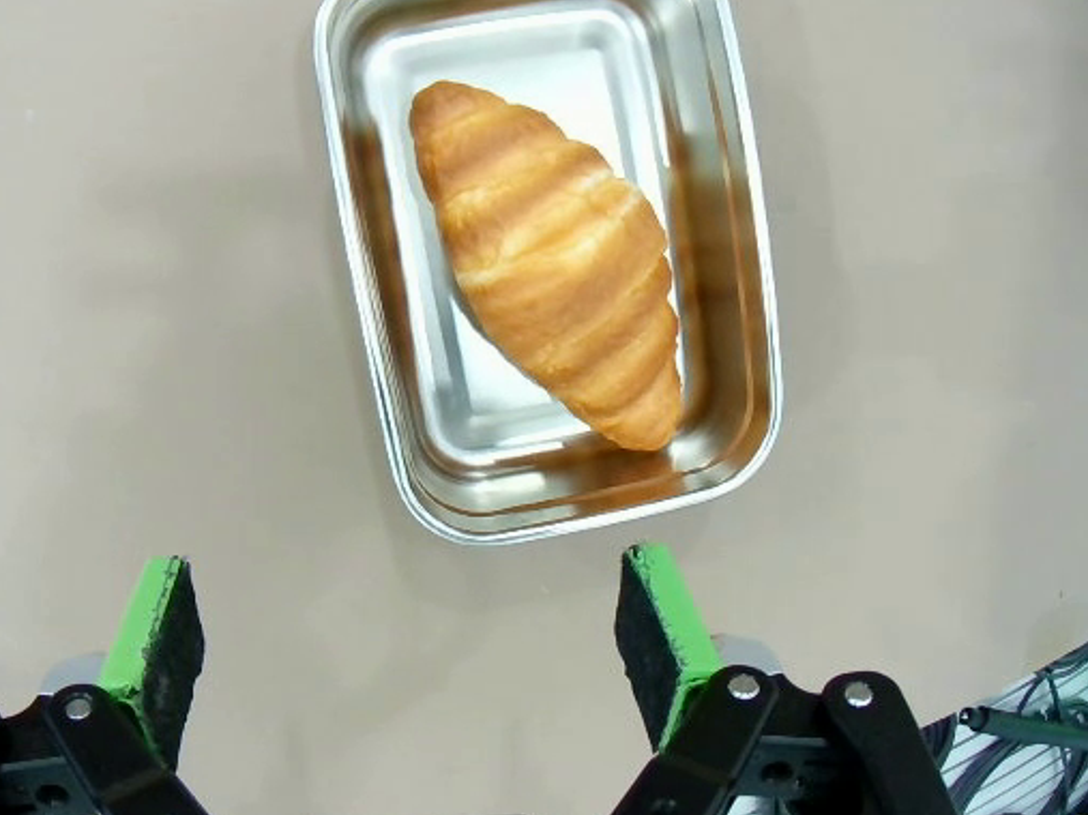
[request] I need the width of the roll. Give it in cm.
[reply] 7.0
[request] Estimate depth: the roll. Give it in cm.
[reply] 24.9
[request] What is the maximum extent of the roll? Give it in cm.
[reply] 13.6
